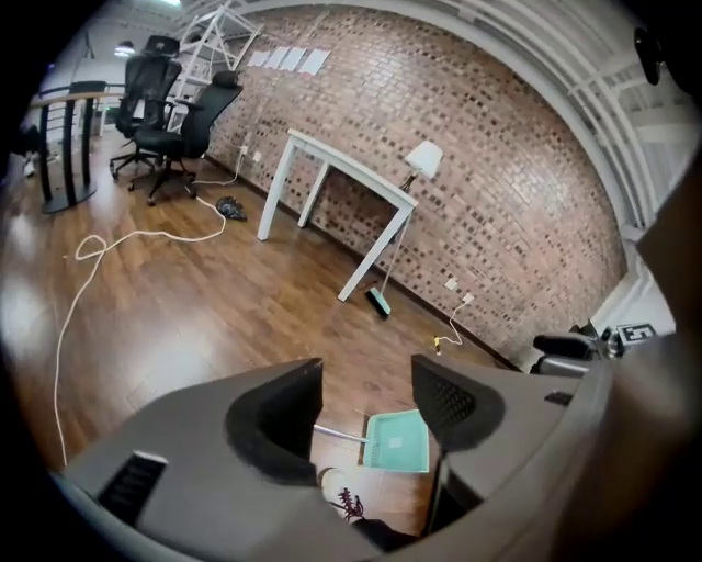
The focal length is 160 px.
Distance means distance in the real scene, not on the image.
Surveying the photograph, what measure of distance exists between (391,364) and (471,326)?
120.4cm

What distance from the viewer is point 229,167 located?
136.0 centimetres

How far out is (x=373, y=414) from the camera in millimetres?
607

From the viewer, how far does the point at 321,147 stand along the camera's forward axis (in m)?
0.671

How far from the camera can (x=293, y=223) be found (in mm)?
1434

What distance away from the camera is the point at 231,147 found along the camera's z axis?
124.9cm

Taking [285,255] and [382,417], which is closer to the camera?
[382,417]

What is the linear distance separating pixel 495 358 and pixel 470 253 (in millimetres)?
1492

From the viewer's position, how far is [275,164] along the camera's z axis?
1.273 meters

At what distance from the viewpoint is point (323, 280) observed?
109.7cm

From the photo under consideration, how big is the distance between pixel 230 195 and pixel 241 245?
745 millimetres

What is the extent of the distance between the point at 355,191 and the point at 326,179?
0.923ft

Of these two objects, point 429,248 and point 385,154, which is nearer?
point 385,154

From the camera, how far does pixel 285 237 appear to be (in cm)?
121.5

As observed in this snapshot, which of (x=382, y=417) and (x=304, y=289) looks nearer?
(x=382, y=417)

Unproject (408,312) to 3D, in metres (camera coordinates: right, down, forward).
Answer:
(0.436, 0.300, 1.387)

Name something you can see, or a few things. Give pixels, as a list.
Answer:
- pan [398,440]

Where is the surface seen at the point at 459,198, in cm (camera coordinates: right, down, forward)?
(77.4, -61.7, 108.4)
